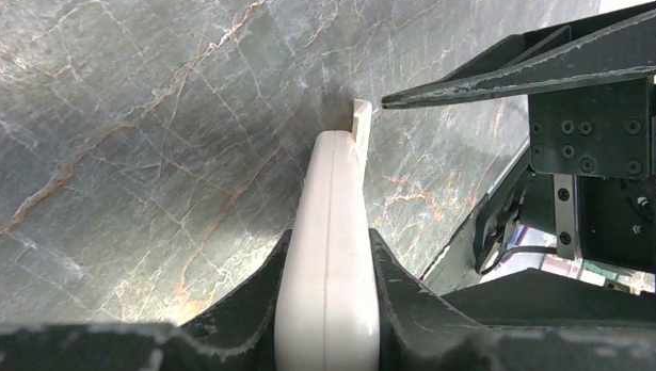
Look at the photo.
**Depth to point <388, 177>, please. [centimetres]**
About 25.0 centimetres.

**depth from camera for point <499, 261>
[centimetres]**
I'd estimate 47.7 centimetres.

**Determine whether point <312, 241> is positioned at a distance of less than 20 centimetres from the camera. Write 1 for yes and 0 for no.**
1

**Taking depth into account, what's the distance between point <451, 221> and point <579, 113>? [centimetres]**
Straight line: 18.4 centimetres.

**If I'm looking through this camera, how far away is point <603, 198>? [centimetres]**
Approximately 19.4 centimetres.

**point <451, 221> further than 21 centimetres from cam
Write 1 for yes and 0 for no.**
1

